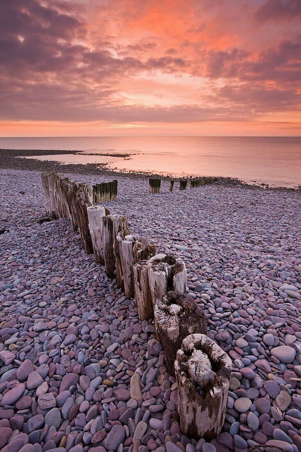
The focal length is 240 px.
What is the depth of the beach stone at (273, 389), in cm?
208.6
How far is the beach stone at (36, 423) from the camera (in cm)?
200.6
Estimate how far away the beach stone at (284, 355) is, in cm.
238.1
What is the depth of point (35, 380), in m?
2.35
